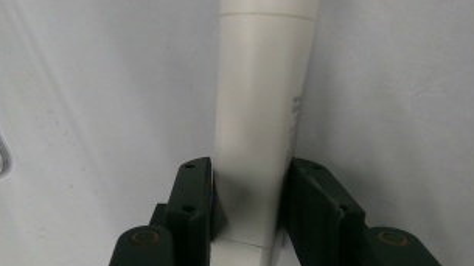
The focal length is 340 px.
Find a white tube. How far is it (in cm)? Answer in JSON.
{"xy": [268, 24], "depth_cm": 7.4}
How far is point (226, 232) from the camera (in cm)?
9.5
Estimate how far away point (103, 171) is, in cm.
13.6
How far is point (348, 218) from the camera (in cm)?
7.1
